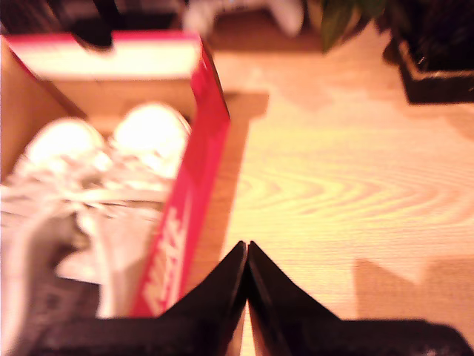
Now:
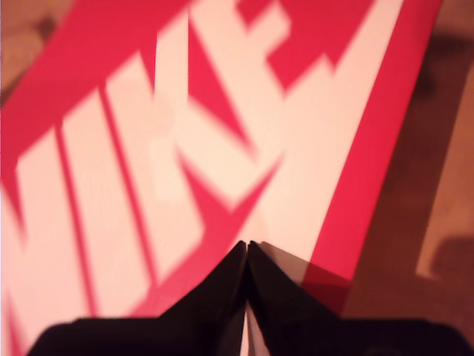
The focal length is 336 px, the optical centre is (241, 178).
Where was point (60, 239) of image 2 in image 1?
out of view
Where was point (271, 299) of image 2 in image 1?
on the gripper
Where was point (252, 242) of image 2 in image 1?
on the gripper
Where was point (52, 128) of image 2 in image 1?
out of view
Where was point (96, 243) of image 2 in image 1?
out of view
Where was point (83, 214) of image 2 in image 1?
out of view
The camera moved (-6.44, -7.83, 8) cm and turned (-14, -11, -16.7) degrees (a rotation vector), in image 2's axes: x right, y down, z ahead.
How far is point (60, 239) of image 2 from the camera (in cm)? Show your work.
In image 1: out of view, so can't triangulate
Depth by eye ≈ 17.1 cm
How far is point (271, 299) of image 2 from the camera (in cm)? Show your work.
In image 1: it moves with the camera, so can't triangulate
Depth by eye ≈ 8.7 cm
